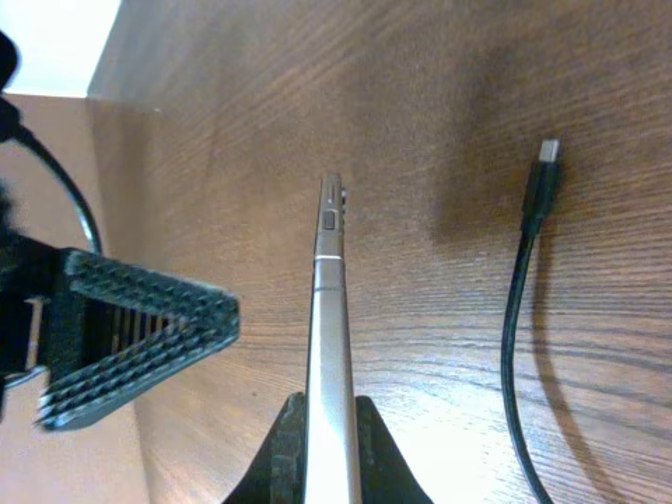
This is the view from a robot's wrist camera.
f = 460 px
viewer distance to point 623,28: 0.135 meters
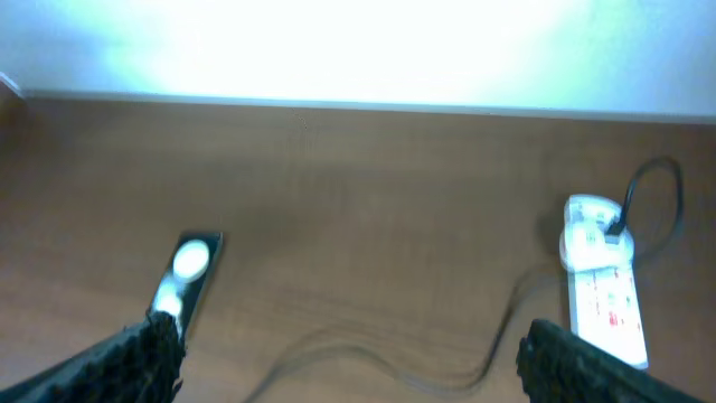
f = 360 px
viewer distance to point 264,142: 0.667 meters
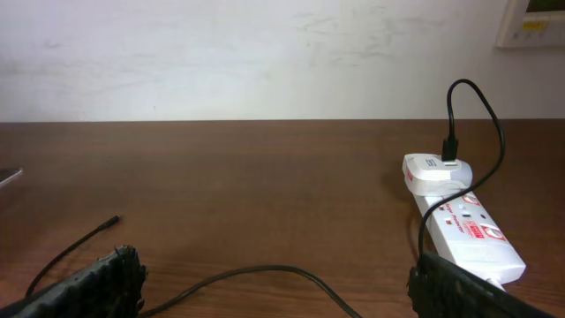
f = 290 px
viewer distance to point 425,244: 0.312 meters
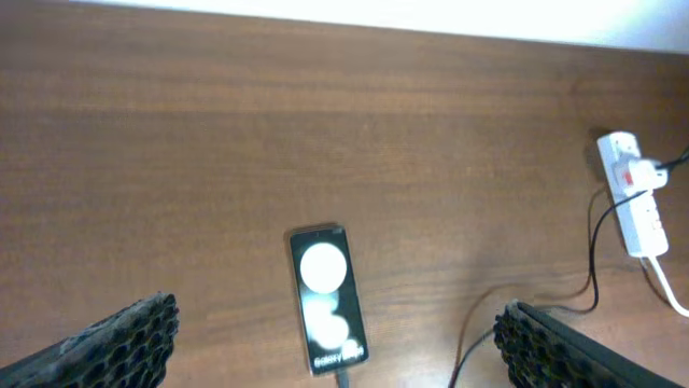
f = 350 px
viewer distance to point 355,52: 0.520 meters
